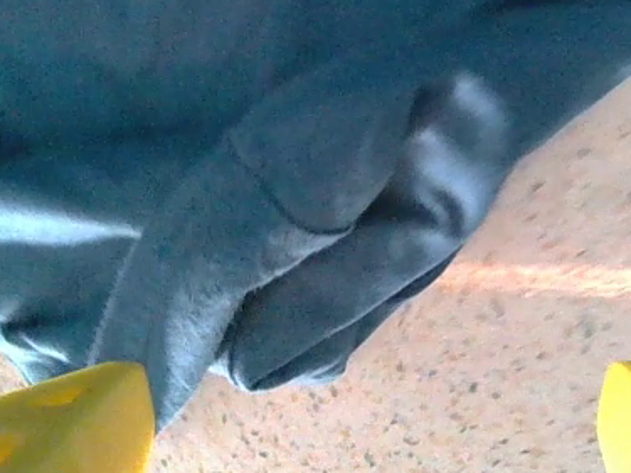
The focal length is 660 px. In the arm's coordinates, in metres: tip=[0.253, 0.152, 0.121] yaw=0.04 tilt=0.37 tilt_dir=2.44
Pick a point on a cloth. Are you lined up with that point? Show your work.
Cloth: at (211, 26)
Where the gripper would land: (452, 235)
Offset right in the image ≈ -0.079 m
Offset up in the image ≈ 0.048 m
Image right, in the arm's axes = (cos(yaw), sin(yaw)) = (cos(0.04), sin(0.04)) = (0.999, 0.040)
Image up, in the arm's axes = (-sin(yaw), cos(yaw)) = (-0.040, 0.999)
Move = offset right × image right + offset up × image up = -0.079 × (0.999, 0.040) + 0.048 × (-0.040, 0.999) = (-0.081, 0.045) m
Target = tip + move = (0.253, 0.152) + (-0.081, 0.045) = (0.172, 0.197) m
Distance to move = √((-0.081)² + 0.045²) = 0.093 m
Lined up (within 0.02 m)? 0.093 ≥ 0.02, so no
